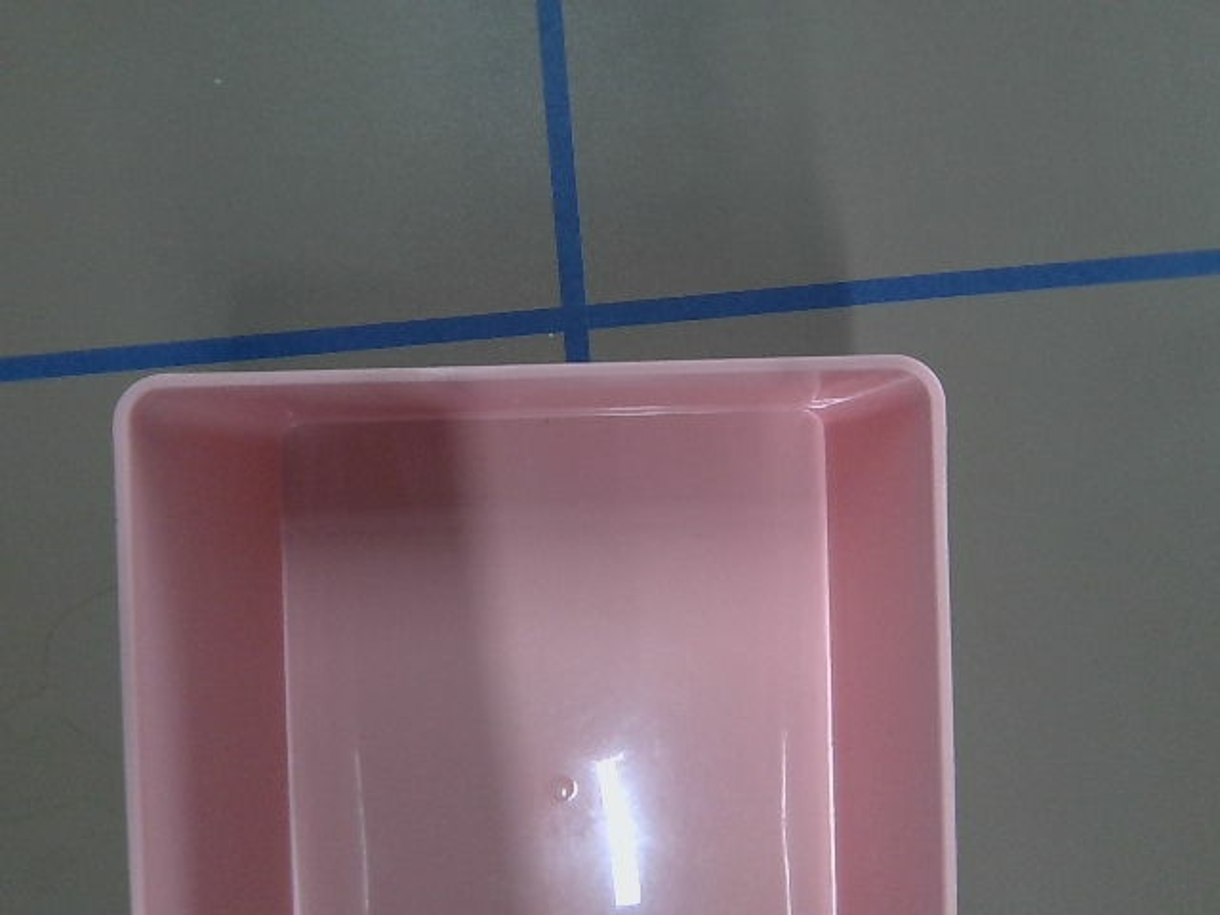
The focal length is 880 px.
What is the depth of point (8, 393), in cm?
36.1
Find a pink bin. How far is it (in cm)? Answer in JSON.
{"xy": [530, 639], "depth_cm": 35.6}
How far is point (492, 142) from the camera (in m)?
0.356
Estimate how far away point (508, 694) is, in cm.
35.6
